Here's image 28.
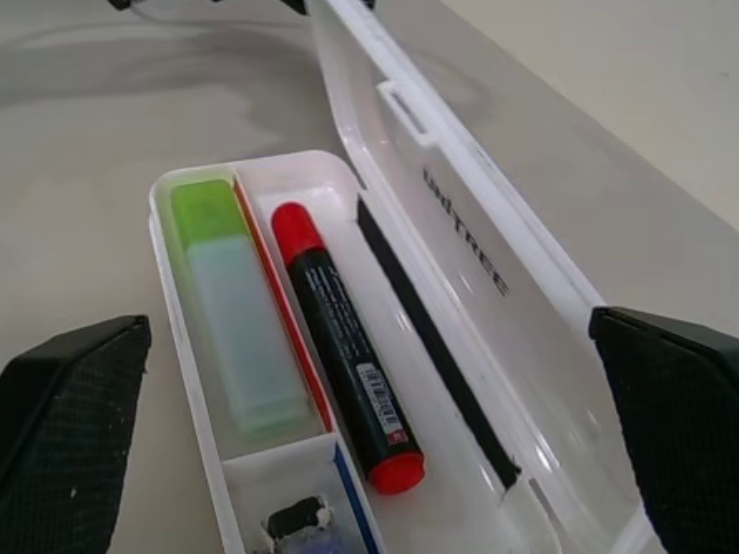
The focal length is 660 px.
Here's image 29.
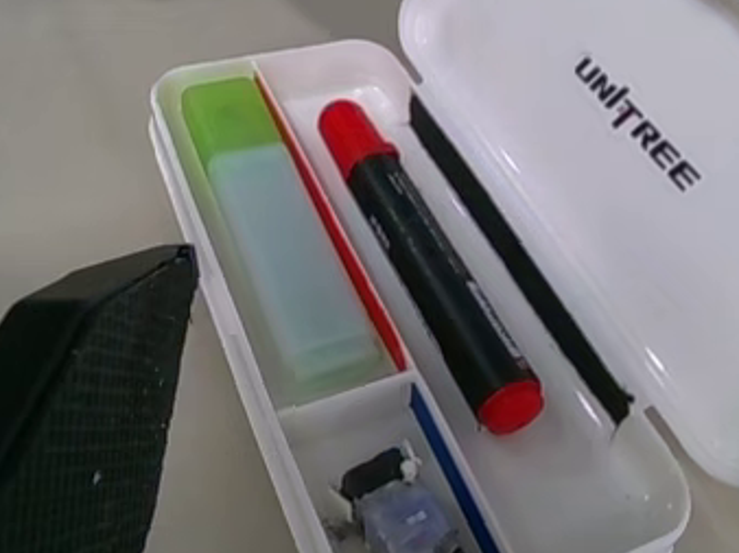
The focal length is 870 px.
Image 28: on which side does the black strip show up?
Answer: Right.
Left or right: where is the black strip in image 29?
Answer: Right.
